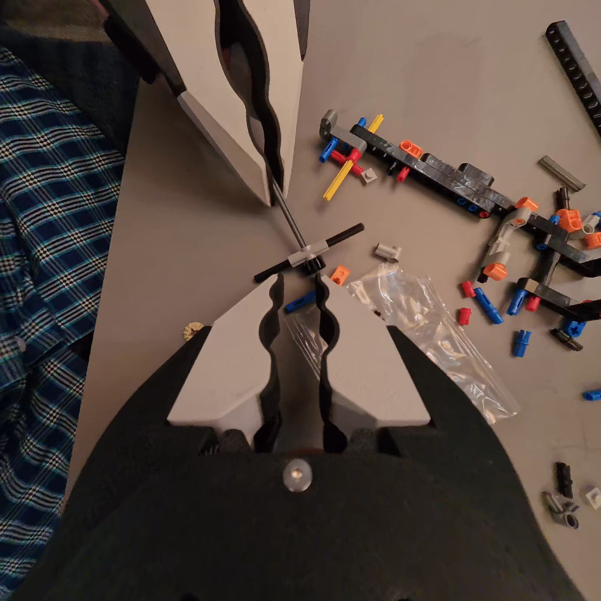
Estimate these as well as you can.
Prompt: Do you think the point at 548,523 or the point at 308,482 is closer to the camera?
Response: The point at 308,482

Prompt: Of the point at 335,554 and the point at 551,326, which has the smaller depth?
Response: The point at 335,554

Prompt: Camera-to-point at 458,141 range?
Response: 171 millimeters

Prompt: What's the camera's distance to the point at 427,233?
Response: 161 millimeters

